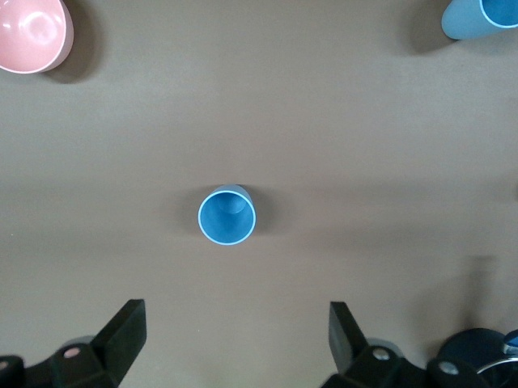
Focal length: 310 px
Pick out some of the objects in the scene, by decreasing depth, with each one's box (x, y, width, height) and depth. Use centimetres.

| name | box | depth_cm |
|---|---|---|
| blue cup | [198, 184, 58, 62] | 51.4 |
| pink bowl | [0, 0, 74, 74] | 46.7 |

